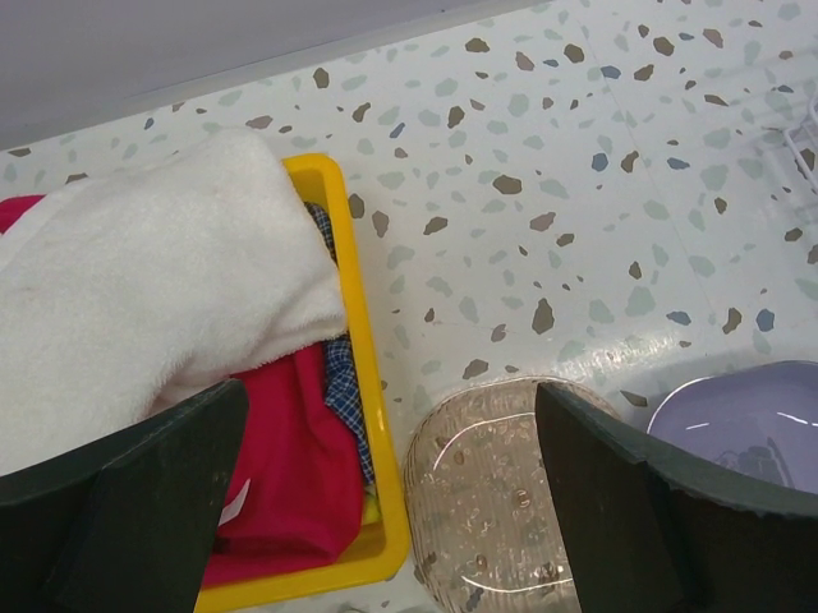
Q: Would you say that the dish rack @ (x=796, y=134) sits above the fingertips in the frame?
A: Yes.
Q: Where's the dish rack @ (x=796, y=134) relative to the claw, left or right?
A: Right.
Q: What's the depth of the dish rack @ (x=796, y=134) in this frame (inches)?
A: 14.5 inches.
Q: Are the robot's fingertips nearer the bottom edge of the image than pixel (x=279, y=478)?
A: No.
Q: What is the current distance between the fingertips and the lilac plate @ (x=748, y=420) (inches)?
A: 10.9 inches.
